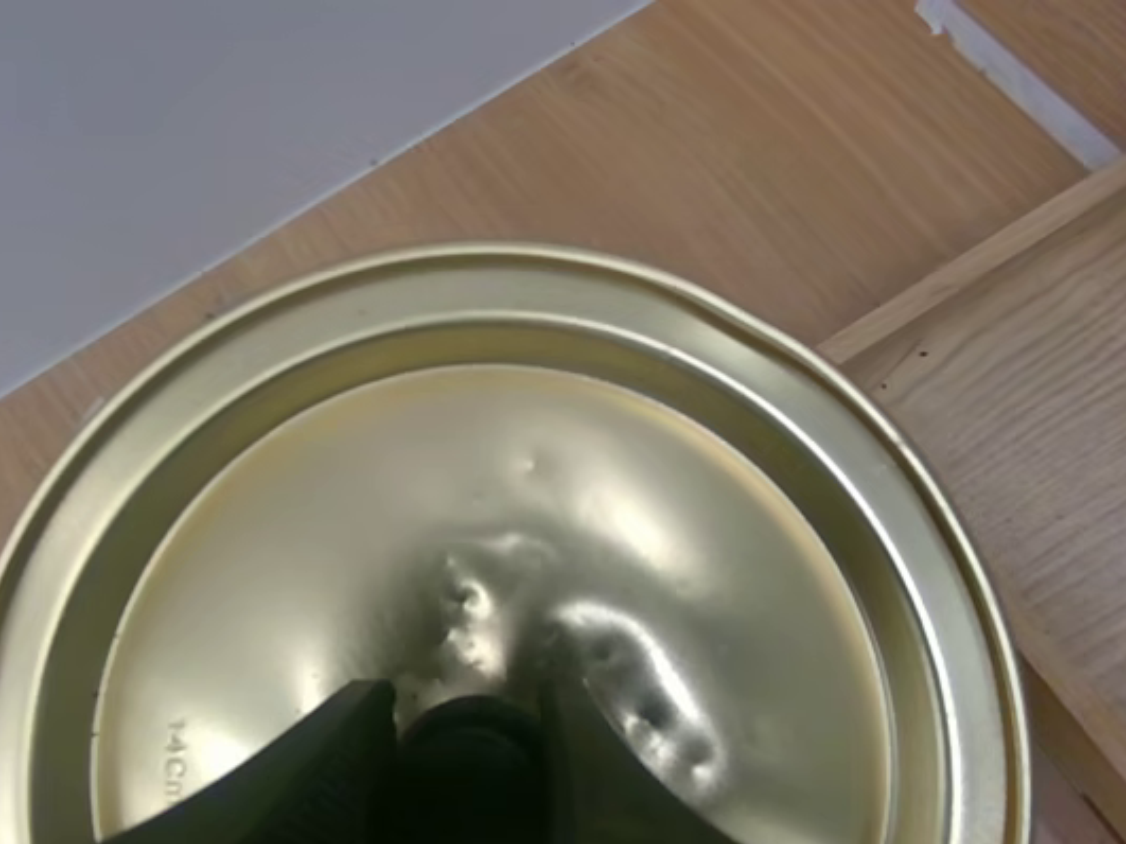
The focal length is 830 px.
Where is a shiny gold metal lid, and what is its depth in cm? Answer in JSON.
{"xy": [429, 456], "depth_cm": 14.2}
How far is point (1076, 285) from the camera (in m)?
0.235
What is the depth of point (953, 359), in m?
0.234
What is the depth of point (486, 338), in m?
0.139
